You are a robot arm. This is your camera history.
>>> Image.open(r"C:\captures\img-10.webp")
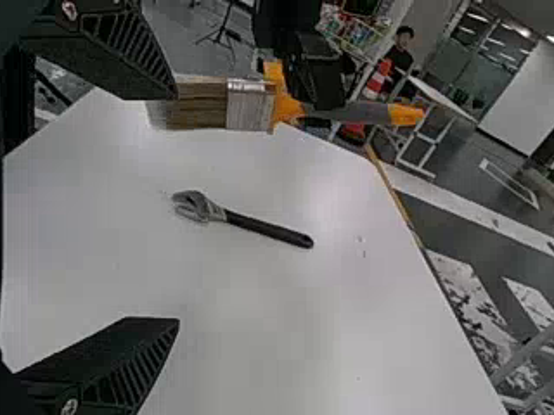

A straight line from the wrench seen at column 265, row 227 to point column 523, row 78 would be 6.85 m long.
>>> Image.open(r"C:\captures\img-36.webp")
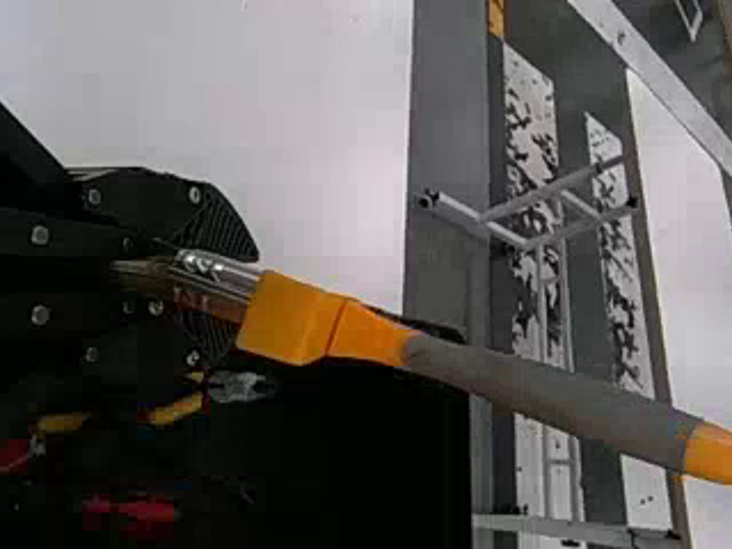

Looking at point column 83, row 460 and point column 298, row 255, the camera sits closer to point column 83, row 460.
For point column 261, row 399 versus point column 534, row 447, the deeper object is point column 534, row 447.
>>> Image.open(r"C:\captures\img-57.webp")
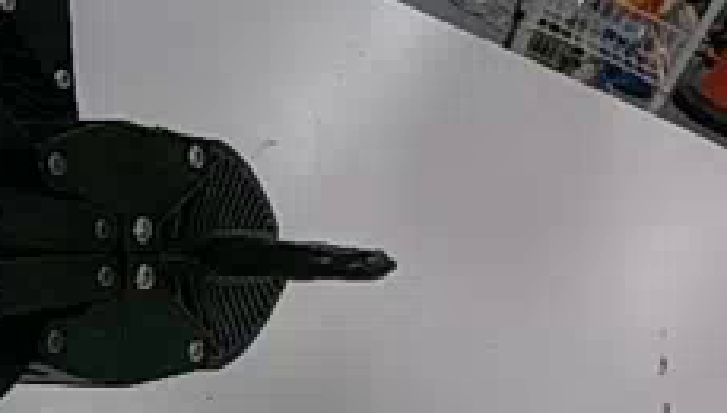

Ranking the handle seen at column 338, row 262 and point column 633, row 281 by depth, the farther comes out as point column 633, row 281.
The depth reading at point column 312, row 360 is 0.29 m.
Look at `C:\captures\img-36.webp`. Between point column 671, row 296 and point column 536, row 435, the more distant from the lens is point column 536, row 435.
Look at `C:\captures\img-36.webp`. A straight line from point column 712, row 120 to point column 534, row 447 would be 4.31 m long.
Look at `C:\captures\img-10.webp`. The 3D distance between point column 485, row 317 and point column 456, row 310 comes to 0.24 m.
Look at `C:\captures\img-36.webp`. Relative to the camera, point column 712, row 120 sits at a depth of 4.39 m.
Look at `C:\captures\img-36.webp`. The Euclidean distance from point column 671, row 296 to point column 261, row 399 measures 0.93 m.
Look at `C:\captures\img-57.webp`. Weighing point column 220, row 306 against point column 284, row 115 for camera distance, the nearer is point column 220, row 306.
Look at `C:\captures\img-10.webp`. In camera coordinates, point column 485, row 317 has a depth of 2.04 m.
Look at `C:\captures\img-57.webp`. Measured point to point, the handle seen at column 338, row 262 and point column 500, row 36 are 3.08 m apart.
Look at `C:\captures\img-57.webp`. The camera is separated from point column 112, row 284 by 0.17 m.
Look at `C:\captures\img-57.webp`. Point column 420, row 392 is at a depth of 0.29 m.
